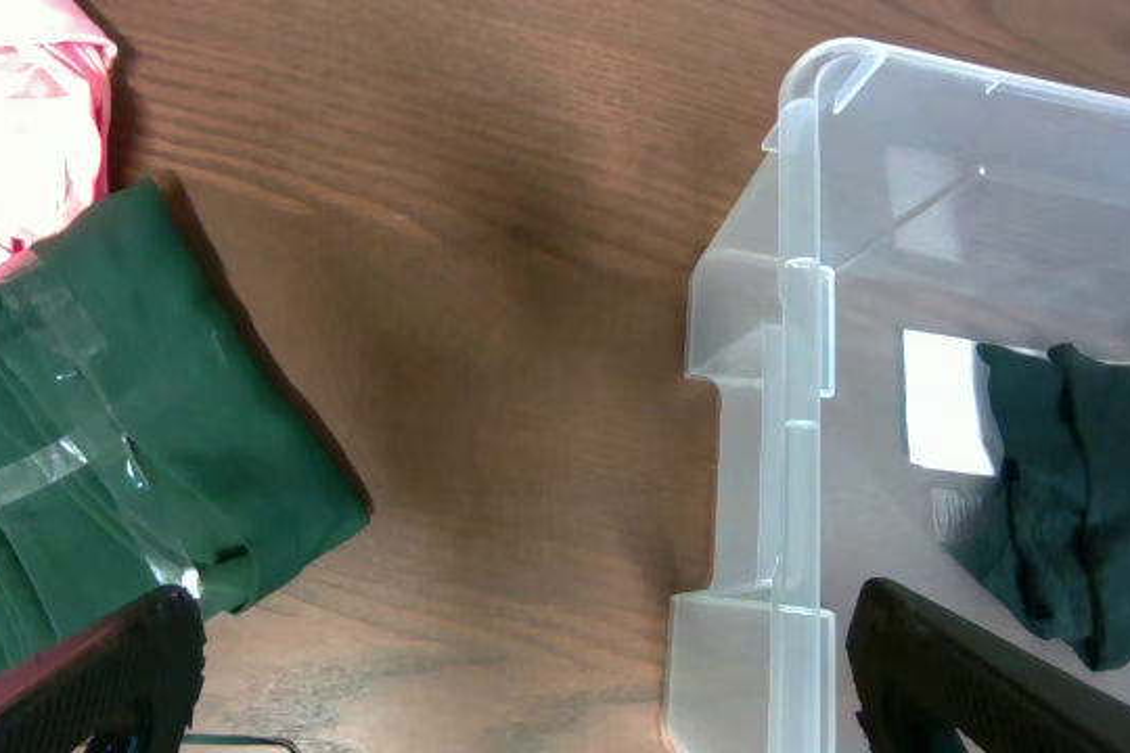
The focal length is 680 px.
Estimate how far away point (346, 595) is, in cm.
28.8
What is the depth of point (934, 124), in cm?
25.3
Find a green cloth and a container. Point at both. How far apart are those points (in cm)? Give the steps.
Green cloth: pixel (1072, 553), depth ≈ 32.5 cm
Container: pixel (955, 210), depth ≈ 29.8 cm
Gap across the image ≈ 17.6 cm
Depth gap = 32.5 − 29.8 = 2.7 cm
Distance = √(gap across the image² + depth gap²) = √(17.6² + 2.7²) = 17.8 cm
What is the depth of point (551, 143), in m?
0.358
